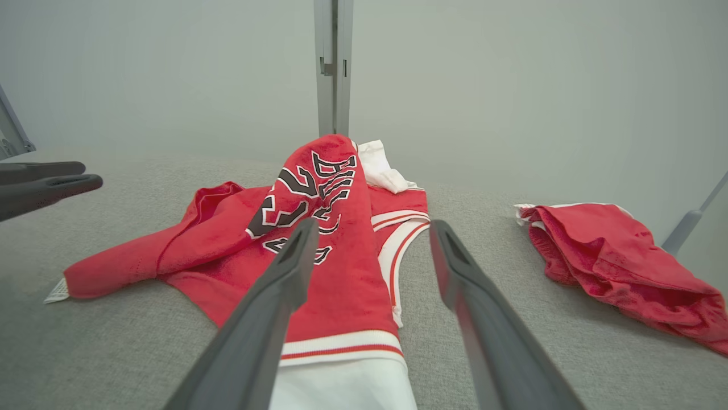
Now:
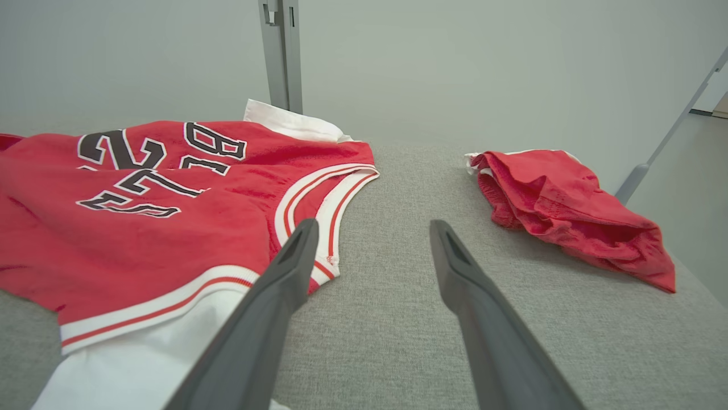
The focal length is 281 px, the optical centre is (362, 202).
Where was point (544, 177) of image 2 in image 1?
[602, 239]
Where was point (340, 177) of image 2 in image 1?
[395, 226]
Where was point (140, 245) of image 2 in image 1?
[229, 286]
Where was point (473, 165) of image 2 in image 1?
[524, 217]
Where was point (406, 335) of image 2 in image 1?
[469, 391]
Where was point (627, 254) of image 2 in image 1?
[688, 320]
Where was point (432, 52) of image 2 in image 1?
[474, 99]
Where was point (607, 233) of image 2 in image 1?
[666, 297]
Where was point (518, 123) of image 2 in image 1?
[561, 167]
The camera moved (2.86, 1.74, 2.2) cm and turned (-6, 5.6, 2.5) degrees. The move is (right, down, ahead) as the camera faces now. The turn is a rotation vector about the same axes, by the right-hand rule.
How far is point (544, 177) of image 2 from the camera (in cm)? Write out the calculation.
In image 1: (602, 239)
Lens distortion: small
Corrected for the turn = (602, 239) rotated by (6, -5.6, -2.5) degrees = (557, 199)
Disparity in y = 199 - 177 = 22 px
Pixels from centre = 199 - 202 = -3 px
Depth = (focal length * move down - pixels from centre * move ahead) / disparity = (281 * 1.74 - (-3) * 2.2) / 22 = (488.94 - (-6.6)) / 22 = 495.54 / 22 = 22.5 cm
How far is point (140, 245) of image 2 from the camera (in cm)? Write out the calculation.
In image 1: (229, 286)
Lens distortion: small
Corrected for the turn = (229, 286) rotated by (6, -5.6, -2.5) degrees = (201, 265)
Disparity in x = 201 - 140 = 61 px
Pixels from centre = 201 - 362 = -161 px
Depth = (focal length * move right - pixels from centre * move ahead) / disparity = (281 * 2.86 - (-161) * 2.2) / 61 = (803.66 - (-354.2)) / 61 = 1157.86 / 61 = 19.0 cm
